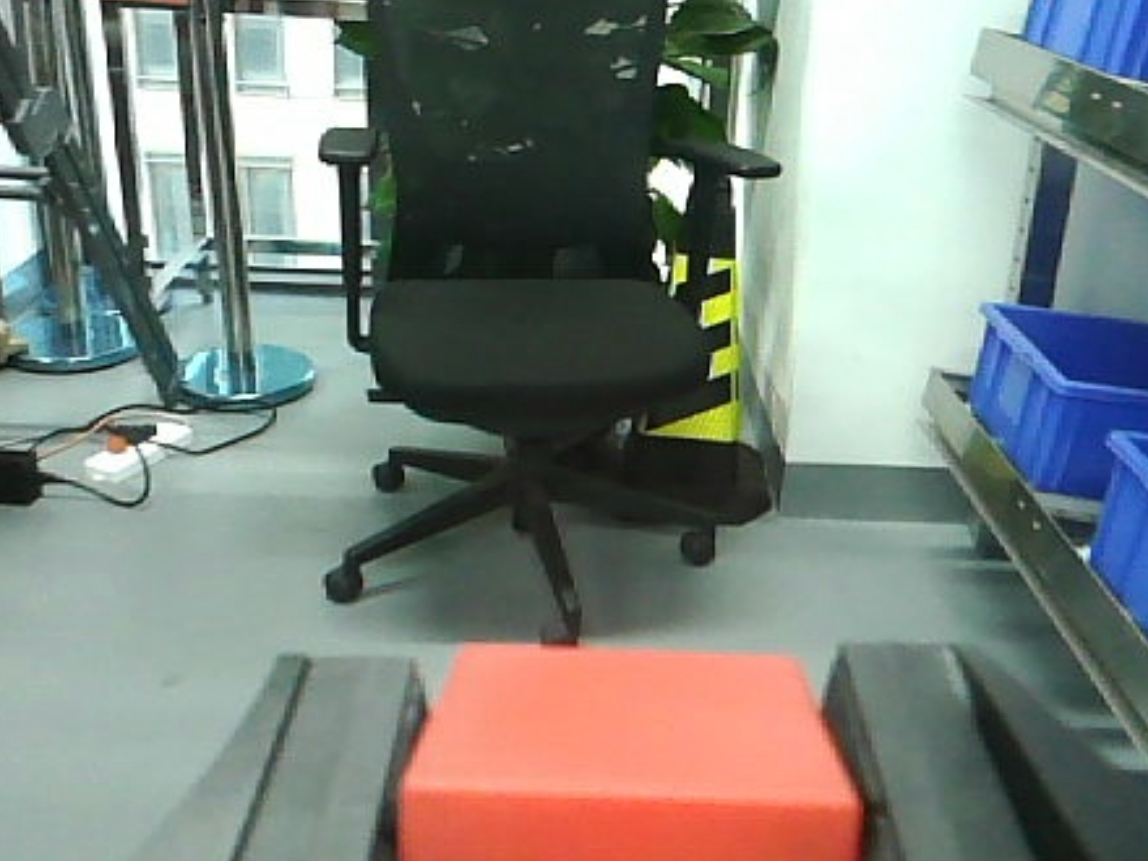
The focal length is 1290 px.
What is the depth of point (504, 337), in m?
1.862
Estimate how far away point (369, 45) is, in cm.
220.0
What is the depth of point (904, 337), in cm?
213.5
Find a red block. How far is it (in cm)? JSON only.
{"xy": [630, 820], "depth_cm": 8.7}
